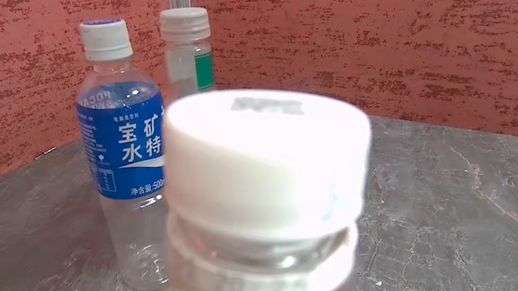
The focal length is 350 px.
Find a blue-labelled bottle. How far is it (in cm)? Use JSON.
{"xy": [119, 102], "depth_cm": 24.1}
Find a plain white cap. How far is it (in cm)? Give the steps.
Location: (105, 33)
Edges: (83, 43), (128, 37)
Apparent size = sqrt((128 - 83)**2 + (43 - 37)**2) = 45 px
Real size ~ 2.9 cm
Distance from the camera = focal length * real size / apparent size = 350 * 2.9 / 45 = 22.6 cm
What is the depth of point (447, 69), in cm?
61.6
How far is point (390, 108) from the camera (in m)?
0.69
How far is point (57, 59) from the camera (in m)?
0.58
